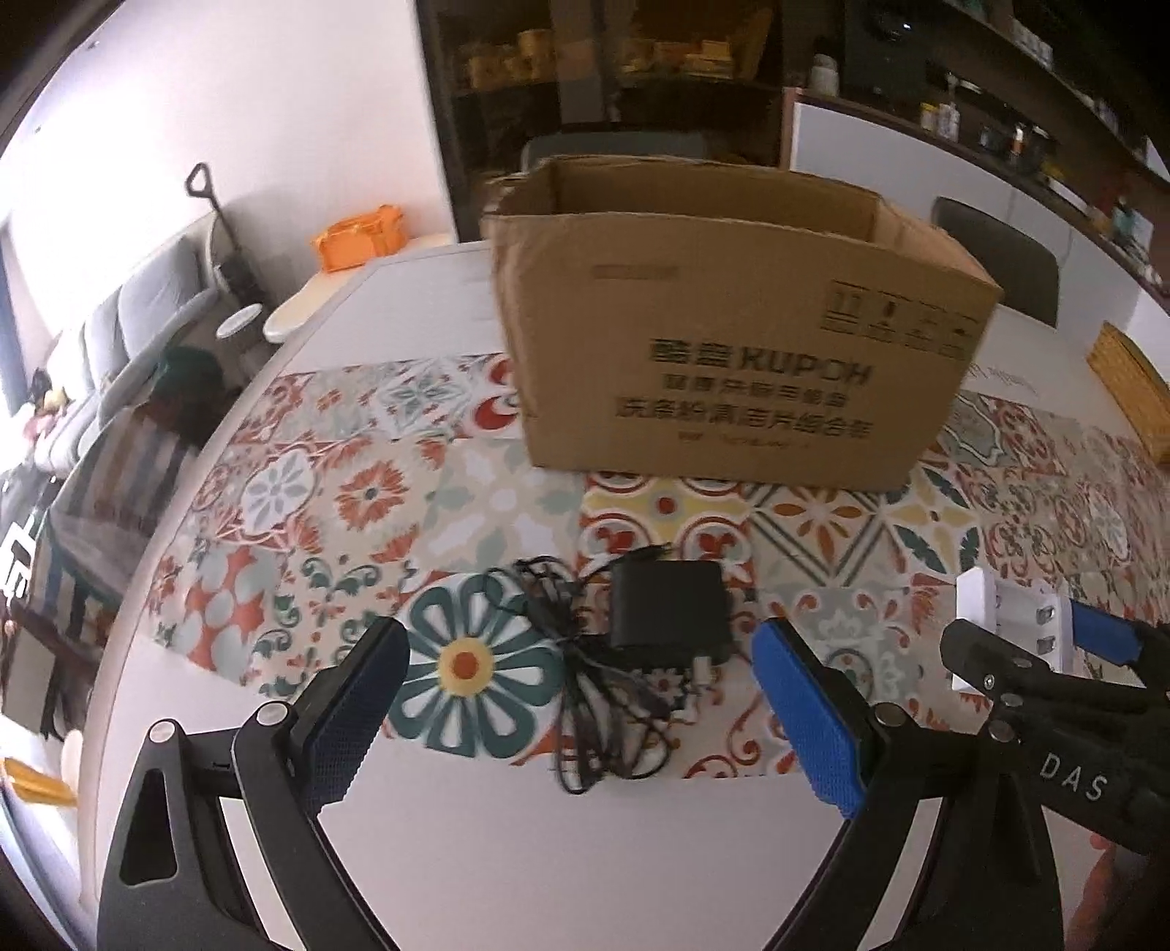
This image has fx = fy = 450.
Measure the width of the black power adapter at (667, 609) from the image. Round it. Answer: 2 in
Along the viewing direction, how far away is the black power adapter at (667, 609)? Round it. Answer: 7 in
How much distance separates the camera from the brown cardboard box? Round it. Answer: 7 in
